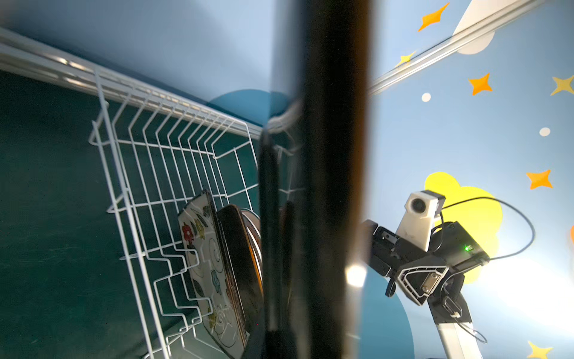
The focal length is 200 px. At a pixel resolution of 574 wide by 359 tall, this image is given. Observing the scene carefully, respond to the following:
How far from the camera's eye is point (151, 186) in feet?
1.237

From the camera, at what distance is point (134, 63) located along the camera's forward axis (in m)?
0.327

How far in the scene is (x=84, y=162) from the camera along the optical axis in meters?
0.305

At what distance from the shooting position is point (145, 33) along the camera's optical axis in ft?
0.942

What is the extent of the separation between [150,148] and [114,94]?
4.48 inches

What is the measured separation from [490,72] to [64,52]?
0.991 meters

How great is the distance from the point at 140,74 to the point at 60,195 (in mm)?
218

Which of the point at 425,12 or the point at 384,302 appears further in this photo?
the point at 384,302

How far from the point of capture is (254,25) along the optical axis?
12.85 inches

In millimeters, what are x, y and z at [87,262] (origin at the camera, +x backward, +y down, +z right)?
(-281, 93, -277)

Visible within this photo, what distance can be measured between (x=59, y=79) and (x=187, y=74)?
179 mm

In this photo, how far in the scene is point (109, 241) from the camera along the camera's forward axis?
12.13 inches

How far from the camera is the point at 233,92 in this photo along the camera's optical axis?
494mm

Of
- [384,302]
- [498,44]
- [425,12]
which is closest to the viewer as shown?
[425,12]

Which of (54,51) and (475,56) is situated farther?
(475,56)

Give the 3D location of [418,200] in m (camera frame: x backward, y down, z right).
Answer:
(-0.302, 0.013, 0.203)

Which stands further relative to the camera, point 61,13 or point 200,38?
point 200,38

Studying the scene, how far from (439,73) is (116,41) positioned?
852 millimetres

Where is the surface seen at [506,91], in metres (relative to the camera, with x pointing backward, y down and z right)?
(-0.589, -0.275, 0.655)

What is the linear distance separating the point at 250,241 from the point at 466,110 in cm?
78.0

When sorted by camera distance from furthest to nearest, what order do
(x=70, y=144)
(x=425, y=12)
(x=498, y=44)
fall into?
(x=498, y=44)
(x=425, y=12)
(x=70, y=144)

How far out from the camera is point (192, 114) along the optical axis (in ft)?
1.343

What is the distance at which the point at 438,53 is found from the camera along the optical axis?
2.085ft
